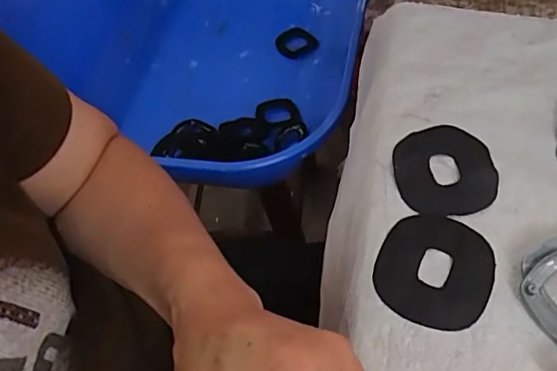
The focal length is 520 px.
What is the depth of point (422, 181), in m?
0.396
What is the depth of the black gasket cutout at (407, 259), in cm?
35.4
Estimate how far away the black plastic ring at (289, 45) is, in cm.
85.8
